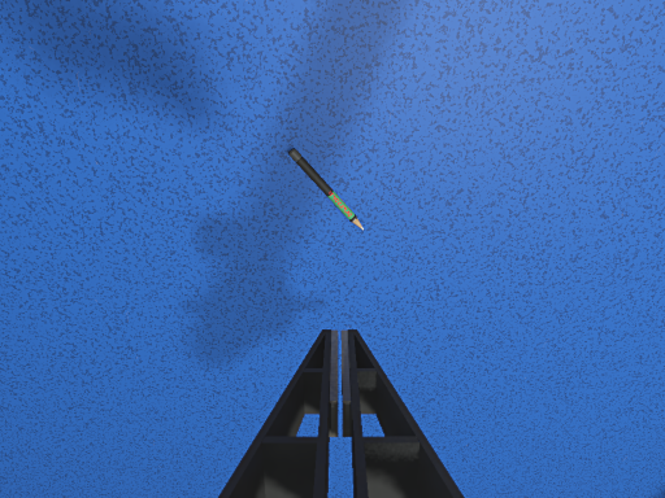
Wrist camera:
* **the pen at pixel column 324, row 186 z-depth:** 12.6 in
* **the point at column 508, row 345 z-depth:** 17.4 in
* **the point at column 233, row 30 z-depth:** 10.4 in
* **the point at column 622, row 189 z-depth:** 13.4 in
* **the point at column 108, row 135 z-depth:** 11.7 in
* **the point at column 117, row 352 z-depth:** 16.7 in
